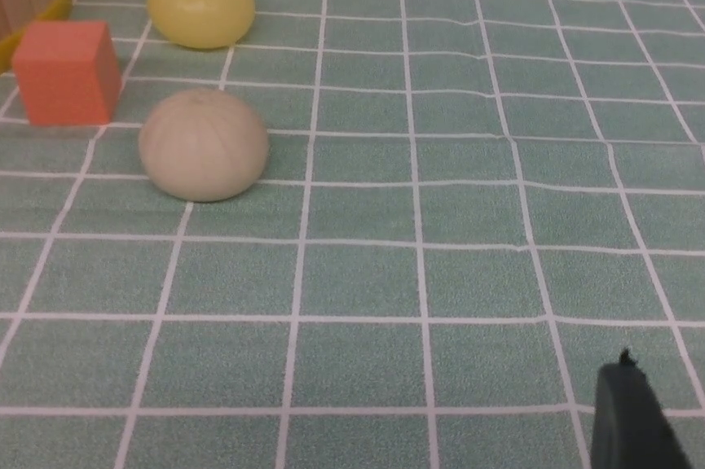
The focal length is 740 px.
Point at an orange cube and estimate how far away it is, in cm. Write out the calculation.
Position in the image: (66, 65)
Opposite edges: (66, 20), (66, 125)
Span in pixels = 125 − 20 = 105 px
Real span ≈ 4.9 cm
Depth = focal length × real span / span in pixels = 740 × 4.9 / 105 = 34.5 cm
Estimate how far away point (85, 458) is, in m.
0.227
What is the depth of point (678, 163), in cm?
35.7
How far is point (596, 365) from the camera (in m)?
0.263
